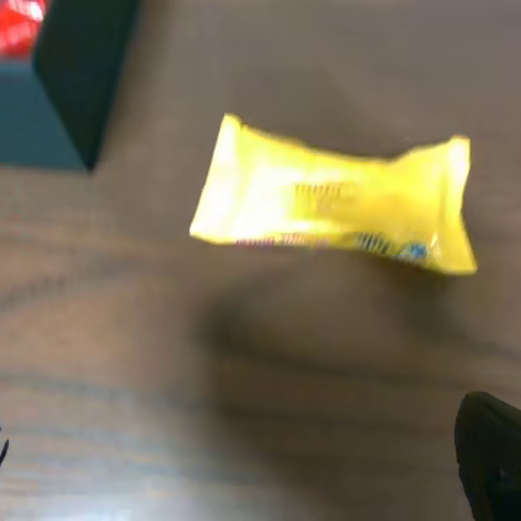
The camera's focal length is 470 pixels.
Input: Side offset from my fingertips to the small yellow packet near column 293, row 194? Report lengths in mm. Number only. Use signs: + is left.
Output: -33
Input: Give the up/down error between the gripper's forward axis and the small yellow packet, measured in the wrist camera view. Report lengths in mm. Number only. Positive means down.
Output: -8
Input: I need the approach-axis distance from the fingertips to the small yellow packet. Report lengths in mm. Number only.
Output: 138
